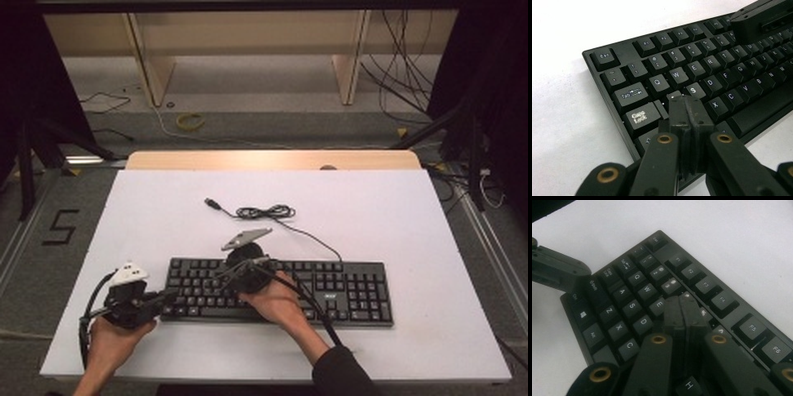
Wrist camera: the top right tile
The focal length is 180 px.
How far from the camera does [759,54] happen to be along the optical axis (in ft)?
0.61

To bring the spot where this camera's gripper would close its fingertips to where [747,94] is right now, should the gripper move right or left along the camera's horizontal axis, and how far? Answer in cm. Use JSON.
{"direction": "right", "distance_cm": 6.0}

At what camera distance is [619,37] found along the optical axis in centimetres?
18.8

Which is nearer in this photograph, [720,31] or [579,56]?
[579,56]

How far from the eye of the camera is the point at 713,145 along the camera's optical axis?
0.06 metres

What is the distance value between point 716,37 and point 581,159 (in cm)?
16.2

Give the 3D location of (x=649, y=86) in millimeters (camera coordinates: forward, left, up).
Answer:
(141, 10, 9)

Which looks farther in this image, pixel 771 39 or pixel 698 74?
pixel 771 39

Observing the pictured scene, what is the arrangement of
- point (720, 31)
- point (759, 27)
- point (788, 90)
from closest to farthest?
point (759, 27) → point (788, 90) → point (720, 31)

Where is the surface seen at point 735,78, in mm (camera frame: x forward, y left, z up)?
(158, -66, 18)

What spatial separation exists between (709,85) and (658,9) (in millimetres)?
134

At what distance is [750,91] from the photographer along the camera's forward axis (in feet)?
0.50

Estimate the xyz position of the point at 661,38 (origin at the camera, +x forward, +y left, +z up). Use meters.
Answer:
(0.164, 0.001, 0.055)

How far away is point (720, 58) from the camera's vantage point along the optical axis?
168 mm

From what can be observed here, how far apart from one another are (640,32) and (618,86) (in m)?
0.09

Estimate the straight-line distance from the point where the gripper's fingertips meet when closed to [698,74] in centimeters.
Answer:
5.0

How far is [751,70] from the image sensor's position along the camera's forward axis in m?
0.17

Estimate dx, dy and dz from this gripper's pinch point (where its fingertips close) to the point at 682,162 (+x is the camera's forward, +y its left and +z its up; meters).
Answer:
(-0.035, 0.005, -0.021)

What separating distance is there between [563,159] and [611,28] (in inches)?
5.34

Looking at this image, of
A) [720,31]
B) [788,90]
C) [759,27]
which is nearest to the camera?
[759,27]

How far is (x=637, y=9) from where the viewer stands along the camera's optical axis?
0.22 metres

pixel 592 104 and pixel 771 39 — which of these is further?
pixel 771 39

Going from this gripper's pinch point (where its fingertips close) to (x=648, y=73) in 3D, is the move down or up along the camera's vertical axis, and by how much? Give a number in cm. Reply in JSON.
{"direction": "up", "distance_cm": 2.7}

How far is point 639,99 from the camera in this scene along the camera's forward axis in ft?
0.43

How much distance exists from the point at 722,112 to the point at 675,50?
6.8 centimetres

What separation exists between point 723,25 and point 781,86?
90mm

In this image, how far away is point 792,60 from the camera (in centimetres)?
18.5
